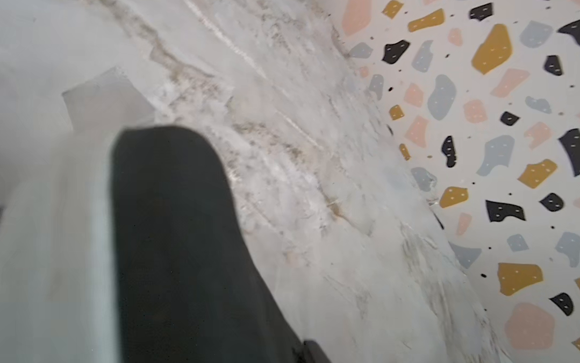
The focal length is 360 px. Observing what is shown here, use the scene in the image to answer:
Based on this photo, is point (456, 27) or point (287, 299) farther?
point (456, 27)

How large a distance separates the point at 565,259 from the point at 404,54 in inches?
12.99

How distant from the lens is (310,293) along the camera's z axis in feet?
0.86

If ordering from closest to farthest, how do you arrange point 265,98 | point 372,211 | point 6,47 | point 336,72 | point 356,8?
point 6,47 < point 265,98 < point 372,211 < point 336,72 < point 356,8

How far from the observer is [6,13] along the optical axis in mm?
153

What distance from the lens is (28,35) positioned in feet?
0.52

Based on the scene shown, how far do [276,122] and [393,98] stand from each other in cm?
35.8

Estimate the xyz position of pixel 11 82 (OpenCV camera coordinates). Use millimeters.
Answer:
(-129, -43, 143)

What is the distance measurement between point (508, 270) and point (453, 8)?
13.98 inches

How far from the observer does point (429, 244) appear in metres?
0.50

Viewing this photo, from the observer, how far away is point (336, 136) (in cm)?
41.5

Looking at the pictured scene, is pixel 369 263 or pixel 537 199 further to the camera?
pixel 537 199

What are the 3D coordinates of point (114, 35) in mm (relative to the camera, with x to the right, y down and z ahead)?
(-112, -87, 208)

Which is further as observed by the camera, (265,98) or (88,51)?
(265,98)

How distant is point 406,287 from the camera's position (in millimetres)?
390

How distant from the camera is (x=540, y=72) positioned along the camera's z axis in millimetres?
537

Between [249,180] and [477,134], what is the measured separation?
43.4 cm

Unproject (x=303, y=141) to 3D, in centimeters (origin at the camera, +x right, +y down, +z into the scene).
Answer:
(1.0, -3.6, 35.1)

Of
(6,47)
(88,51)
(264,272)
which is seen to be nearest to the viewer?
(6,47)

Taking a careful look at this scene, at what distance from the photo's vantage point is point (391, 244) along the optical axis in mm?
405

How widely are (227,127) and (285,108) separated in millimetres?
99

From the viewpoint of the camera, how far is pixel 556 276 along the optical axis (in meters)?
0.56

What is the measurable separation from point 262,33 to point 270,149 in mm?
151
